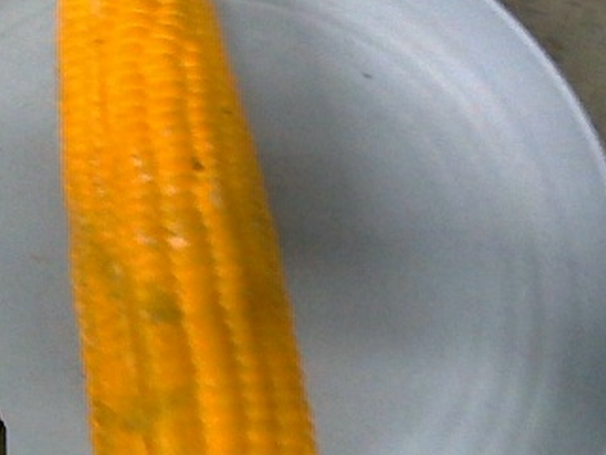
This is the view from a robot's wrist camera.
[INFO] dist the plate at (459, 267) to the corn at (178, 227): 8.7 centimetres
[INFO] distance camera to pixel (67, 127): 17.8 centimetres
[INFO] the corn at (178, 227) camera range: 16.1 centimetres
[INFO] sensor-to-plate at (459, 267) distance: 21.2 centimetres
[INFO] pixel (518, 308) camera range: 20.6 centimetres
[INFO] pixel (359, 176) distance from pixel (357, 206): 0.9 centimetres
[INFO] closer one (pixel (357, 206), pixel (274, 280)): Pixel (274, 280)
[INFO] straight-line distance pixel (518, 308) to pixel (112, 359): 11.0 centimetres
